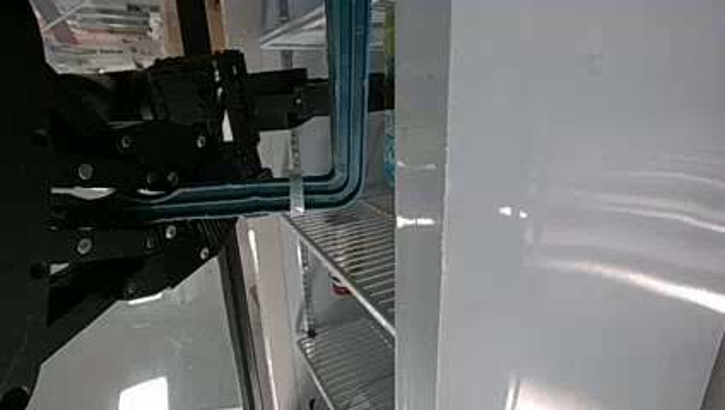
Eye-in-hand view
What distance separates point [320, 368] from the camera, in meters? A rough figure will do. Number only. 0.72
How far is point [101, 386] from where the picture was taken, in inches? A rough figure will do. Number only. 26
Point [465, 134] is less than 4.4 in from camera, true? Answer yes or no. No.
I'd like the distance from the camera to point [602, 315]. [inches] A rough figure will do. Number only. 12
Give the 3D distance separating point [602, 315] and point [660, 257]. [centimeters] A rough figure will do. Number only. 9
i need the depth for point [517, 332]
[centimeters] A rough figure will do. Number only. 25
